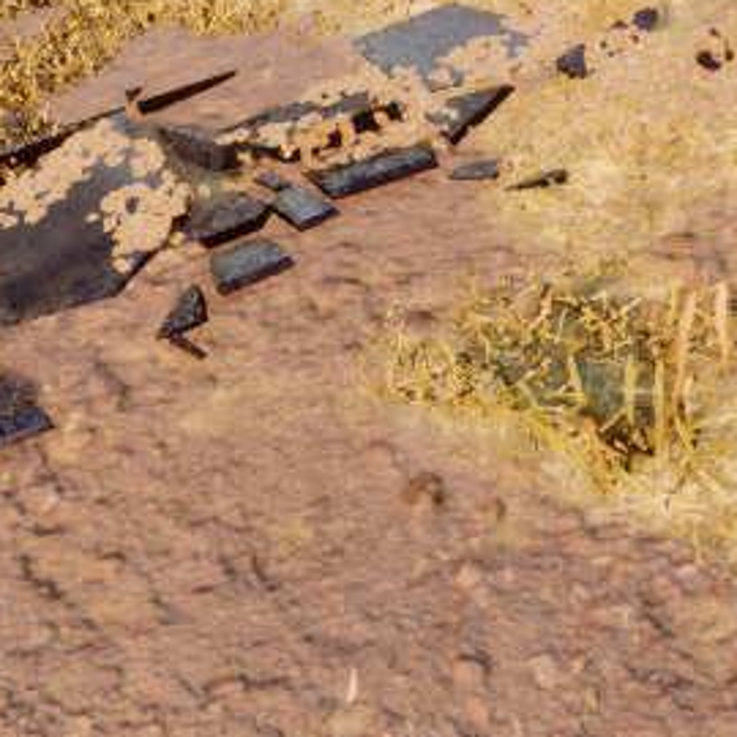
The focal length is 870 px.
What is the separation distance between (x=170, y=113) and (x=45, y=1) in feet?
14.4

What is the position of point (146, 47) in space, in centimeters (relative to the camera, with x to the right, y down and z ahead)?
(-282, -408, 1051)

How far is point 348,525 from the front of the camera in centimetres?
548

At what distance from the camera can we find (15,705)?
468 centimetres

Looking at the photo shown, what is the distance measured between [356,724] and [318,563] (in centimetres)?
108

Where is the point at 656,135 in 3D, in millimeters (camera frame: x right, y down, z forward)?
(2364, -1963, 7182)

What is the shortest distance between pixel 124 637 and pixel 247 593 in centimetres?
72

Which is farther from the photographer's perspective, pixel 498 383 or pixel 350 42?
pixel 350 42

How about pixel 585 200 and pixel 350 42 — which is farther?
pixel 350 42

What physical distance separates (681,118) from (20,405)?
5.67 meters

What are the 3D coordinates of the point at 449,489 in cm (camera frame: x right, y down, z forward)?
(48, 71, 553)

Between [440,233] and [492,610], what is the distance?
3385 mm

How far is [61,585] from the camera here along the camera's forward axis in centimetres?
538

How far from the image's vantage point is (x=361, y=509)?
5.54 metres

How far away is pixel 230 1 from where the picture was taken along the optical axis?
10914mm

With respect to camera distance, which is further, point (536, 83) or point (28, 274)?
point (536, 83)

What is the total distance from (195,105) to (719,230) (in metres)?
5.63

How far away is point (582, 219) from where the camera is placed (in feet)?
23.0

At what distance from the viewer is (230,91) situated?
9.40 metres

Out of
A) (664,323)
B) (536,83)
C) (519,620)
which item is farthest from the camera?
(536,83)

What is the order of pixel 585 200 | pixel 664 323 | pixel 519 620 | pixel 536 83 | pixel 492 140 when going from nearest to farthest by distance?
1. pixel 519 620
2. pixel 664 323
3. pixel 585 200
4. pixel 492 140
5. pixel 536 83

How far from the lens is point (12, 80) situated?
414 inches

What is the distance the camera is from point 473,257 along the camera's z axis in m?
6.93
